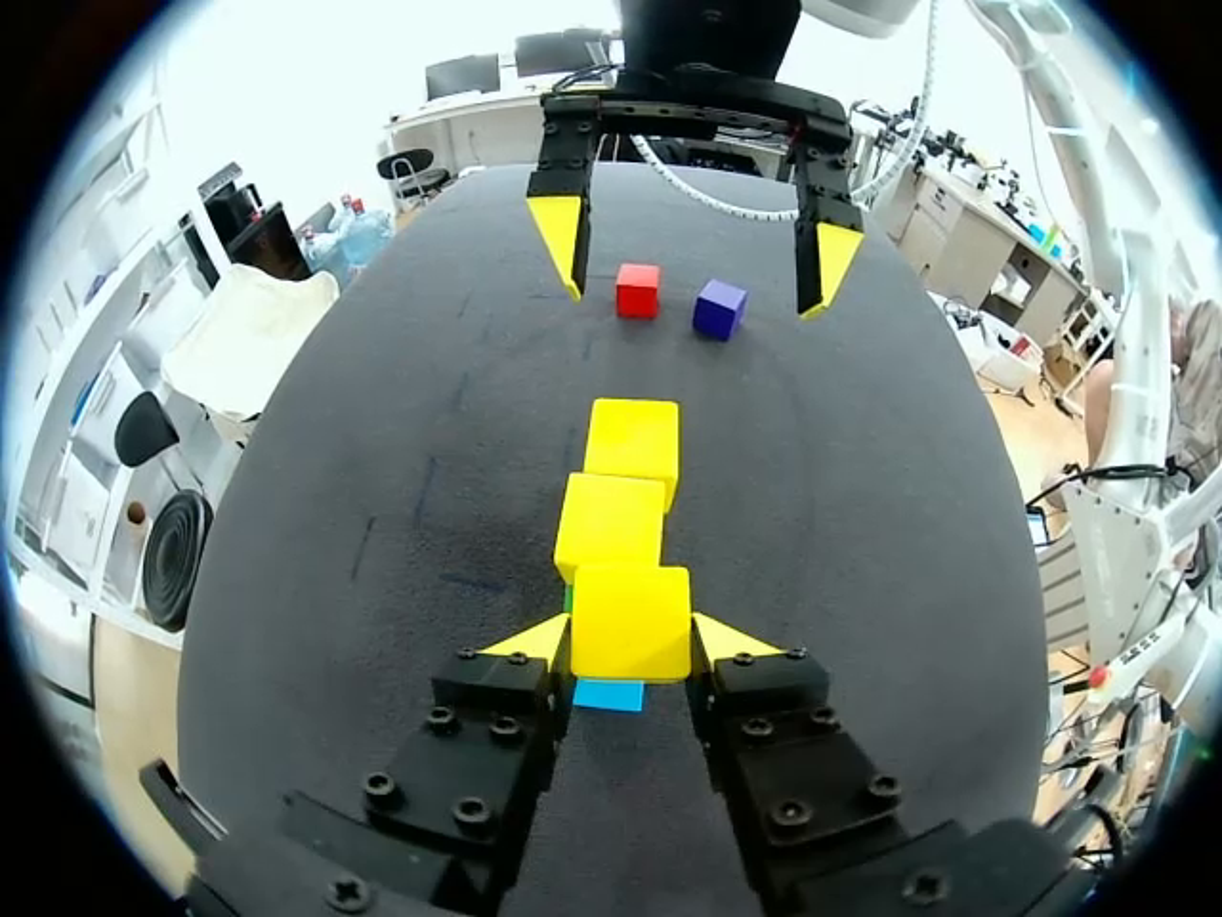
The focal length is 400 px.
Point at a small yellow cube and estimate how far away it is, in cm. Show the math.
Position in the image: (631, 610)
Edges: (571, 620), (690, 624)
Size in pixels = √((690 − 571)² + (624 − 620)²) = 119 px
Real size ≈ 3.1 cm
Depth = focal length × real size ÷ size in pixels = 400 × 3.1 ÷ 119 = 10.4 cm
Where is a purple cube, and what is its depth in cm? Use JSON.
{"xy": [718, 304], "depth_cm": 26.6}
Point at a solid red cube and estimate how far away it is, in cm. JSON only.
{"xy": [638, 281], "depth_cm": 27.6}
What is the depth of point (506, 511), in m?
0.217
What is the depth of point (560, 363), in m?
0.272
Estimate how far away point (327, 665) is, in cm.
16.2
